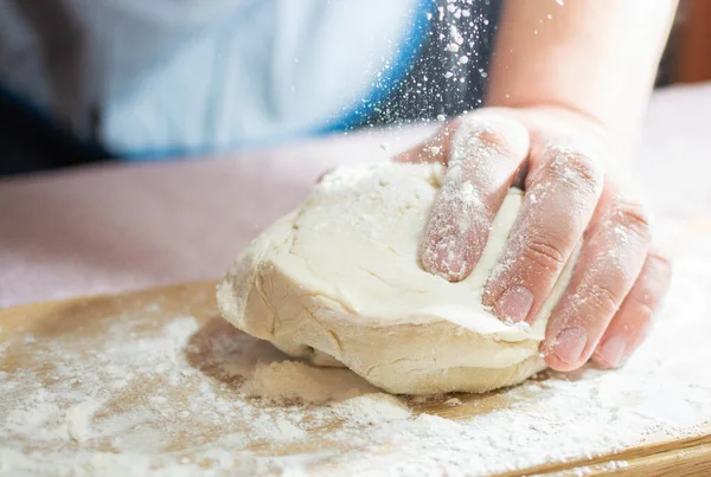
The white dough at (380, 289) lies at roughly 49.7 cm from the camera.
